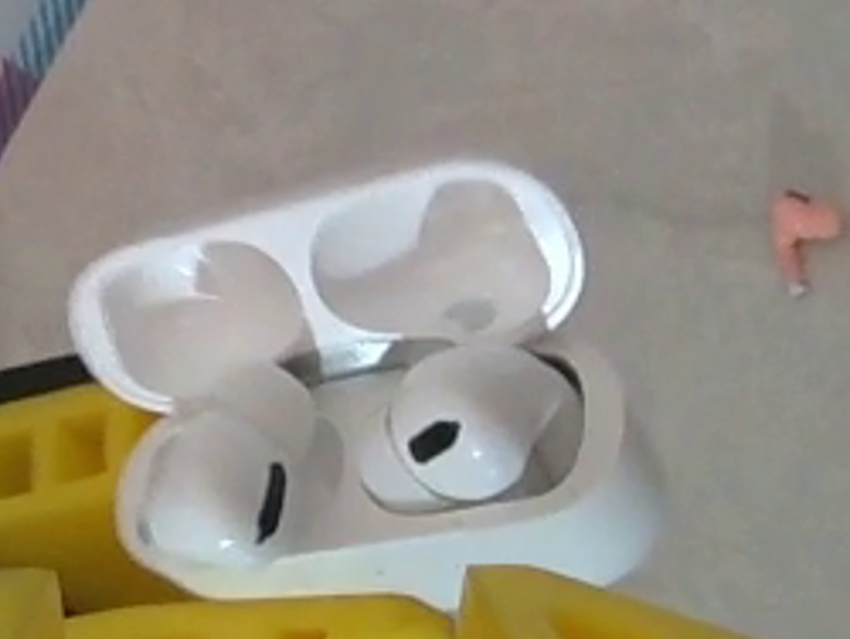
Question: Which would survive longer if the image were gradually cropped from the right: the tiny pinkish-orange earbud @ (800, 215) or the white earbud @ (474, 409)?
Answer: The white earbud

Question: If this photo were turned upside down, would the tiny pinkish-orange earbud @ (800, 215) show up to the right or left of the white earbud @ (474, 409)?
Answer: Left

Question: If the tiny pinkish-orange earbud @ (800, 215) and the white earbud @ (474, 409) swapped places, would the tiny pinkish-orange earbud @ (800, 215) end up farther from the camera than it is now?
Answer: No

